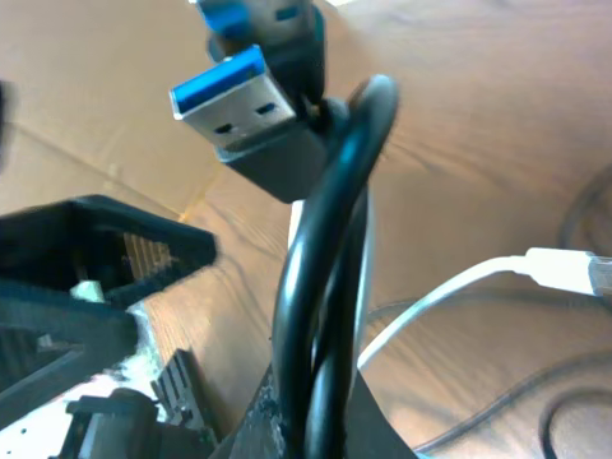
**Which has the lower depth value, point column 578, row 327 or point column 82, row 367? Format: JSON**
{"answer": "point column 82, row 367"}

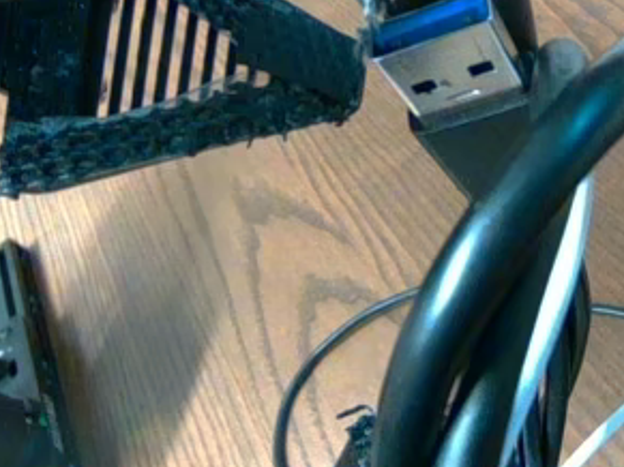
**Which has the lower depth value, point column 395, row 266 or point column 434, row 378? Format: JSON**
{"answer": "point column 434, row 378"}

